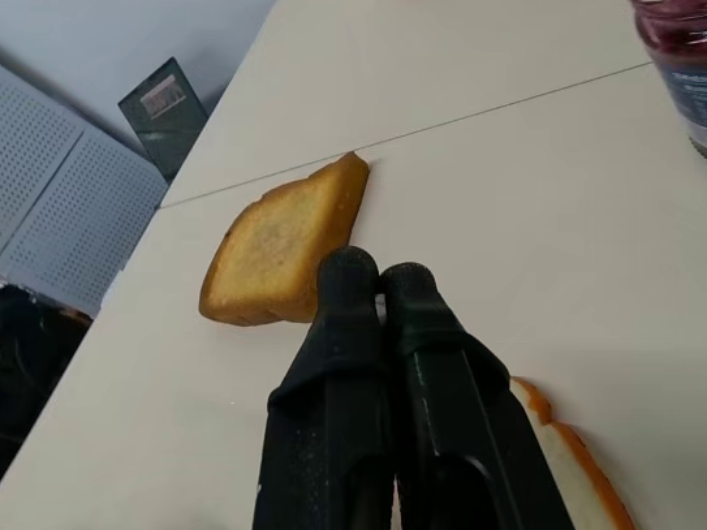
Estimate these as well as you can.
The point at (262, 176) vs the point at (591, 106): is the first one farther from the camera? Write 1 for yes and 0 for no. -> 1
Give the depth of the point at (482, 110) relative to the camera. In centimetres, please. A rough figure will do. -> approximately 29 centimetres
How far away from the viewer does the point at (423, 318) sit, in centimetres? A rough figure will do. -> approximately 8 centimetres
Along the viewing direction, how far away is the point at (578, 426), in centimetres? A rough figure will do. -> approximately 17 centimetres
From where this photo was taken, how far away is the point at (366, 5), in centimetres? A rough figure will do. -> approximately 51 centimetres
how far is the point at (262, 176) from the point at (591, 106) in real life
In centimetres, please. A rough figure will do. -> approximately 30 centimetres
